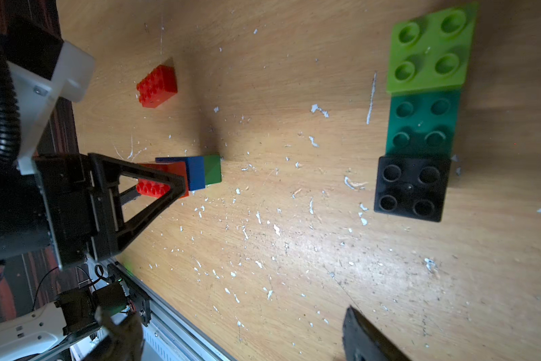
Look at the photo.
Operator: The lime brick @ (430, 51): lateral and vertical shift needed to align the TCP (metres)? Number only. Positive means right and down.
Robot: 0.091, -0.096
Operator: Compute the distance along the gripper's forward axis from the finger tips to the teal brick @ (422, 124). Answer in metres. Number only.
Robot: 0.070
Operator: If the end effector wanted to touch the long red brick @ (157, 83), how should it shift along each of its own axes (metres)? Number only. Count right and down and forward as positive.
Robot: -0.107, -0.074, 0.263
Operator: How far off is the black brick @ (411, 188) from the hand's fingertips (metres)? Number only.
Robot: 0.110
